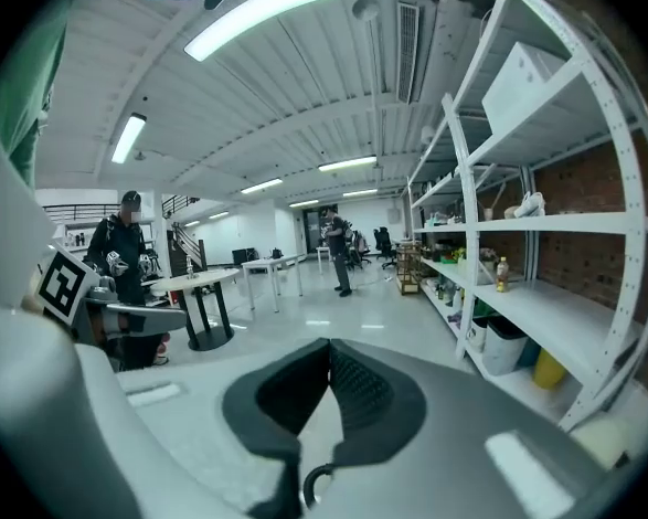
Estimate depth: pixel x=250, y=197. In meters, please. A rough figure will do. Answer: 5.25 meters
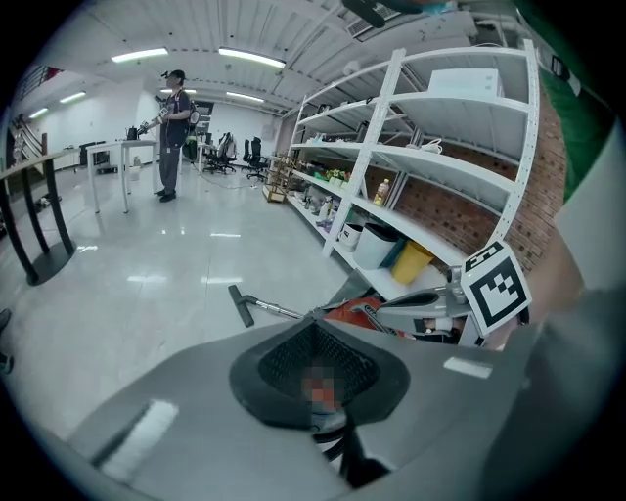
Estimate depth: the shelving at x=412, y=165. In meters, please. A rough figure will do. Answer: 0.89 meters
